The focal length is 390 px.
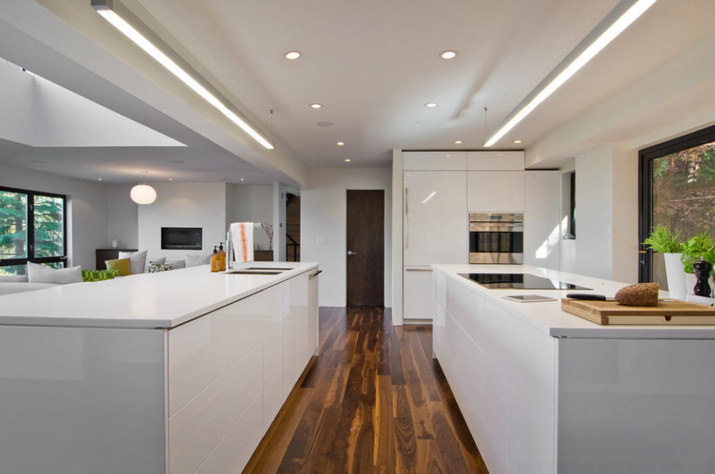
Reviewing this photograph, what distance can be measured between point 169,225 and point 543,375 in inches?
348

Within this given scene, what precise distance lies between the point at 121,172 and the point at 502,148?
21.5 ft

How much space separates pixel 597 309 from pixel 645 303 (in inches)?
9.1

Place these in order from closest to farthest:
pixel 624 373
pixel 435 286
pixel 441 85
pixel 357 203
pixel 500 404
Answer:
pixel 624 373 → pixel 500 404 → pixel 441 85 → pixel 435 286 → pixel 357 203

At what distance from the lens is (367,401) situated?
2776mm

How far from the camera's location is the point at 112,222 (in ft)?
29.5

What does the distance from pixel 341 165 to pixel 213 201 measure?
3620 mm

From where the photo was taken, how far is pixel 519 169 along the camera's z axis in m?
5.20

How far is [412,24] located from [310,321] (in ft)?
8.15

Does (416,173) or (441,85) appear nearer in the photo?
(441,85)

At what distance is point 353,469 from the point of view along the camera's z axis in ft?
6.43

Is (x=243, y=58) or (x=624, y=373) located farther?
(x=243, y=58)

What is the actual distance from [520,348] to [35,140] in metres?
5.90

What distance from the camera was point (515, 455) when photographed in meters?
1.43

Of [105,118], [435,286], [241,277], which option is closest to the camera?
[241,277]

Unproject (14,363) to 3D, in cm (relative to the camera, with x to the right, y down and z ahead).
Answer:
(-111, 41, 125)

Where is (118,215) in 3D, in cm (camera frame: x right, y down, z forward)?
(-555, -50, 896)

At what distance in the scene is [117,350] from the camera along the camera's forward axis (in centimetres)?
122

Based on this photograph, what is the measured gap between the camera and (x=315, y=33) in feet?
7.45

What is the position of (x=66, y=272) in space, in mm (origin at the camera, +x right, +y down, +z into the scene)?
(-2962, 362, 3929)

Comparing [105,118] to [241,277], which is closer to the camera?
[241,277]

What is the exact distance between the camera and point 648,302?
124 centimetres

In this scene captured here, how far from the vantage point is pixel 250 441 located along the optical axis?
76.0 inches
